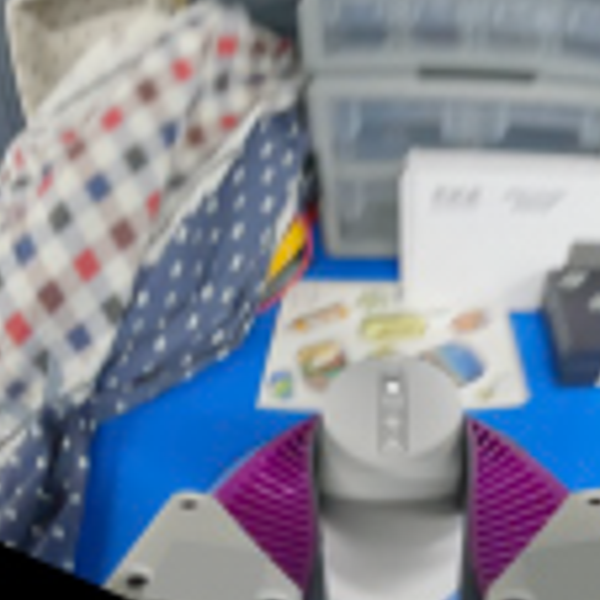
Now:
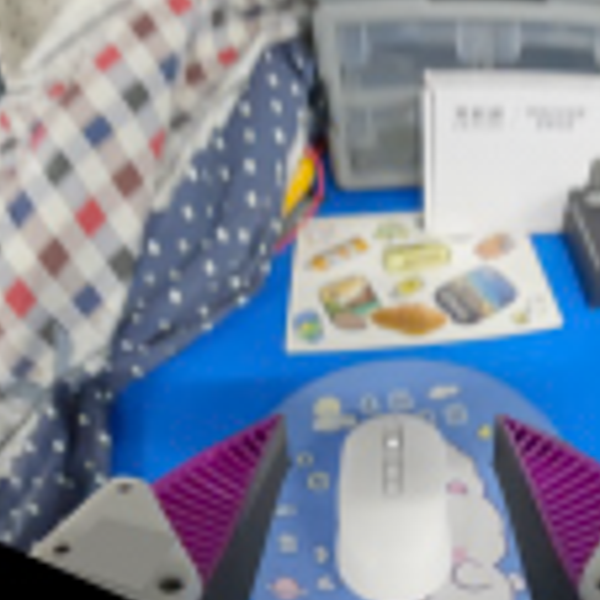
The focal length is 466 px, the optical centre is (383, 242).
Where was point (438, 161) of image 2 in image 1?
[415, 239]
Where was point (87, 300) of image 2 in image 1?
[79, 338]
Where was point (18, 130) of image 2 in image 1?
[31, 169]
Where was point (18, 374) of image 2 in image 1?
[11, 394]
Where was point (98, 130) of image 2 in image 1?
[99, 185]
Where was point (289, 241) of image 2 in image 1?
[274, 302]
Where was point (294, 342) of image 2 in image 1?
[267, 398]
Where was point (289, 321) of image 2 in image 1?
[264, 378]
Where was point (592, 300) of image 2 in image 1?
[561, 379]
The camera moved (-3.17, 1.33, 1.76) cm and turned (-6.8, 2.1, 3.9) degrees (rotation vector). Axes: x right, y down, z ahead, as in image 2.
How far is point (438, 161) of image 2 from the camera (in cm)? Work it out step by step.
Match in image 1: (415, 239)
Lens distortion: small
With the camera's turn undone = (415, 239) rotated by (6.8, -2.1, -3.9) degrees = (396, 182)
Disparity in x = 396 - 438 = -42 px
Pixels from centre = 396 - 383 = 13 px
Depth = (focal length * move right - pixels from centre * move ahead) / disparity = (466 * (-3.17) - 13 * 1.76) / (-42) = (-1477.22 - 22.88) / (-42) = -1500.1 / (-42) = 35.7 cm
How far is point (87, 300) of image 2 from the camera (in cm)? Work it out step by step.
Match in image 1: (79, 338)
Lens distortion: too large to triangulate
Depth by eye ≈ 25.9 cm
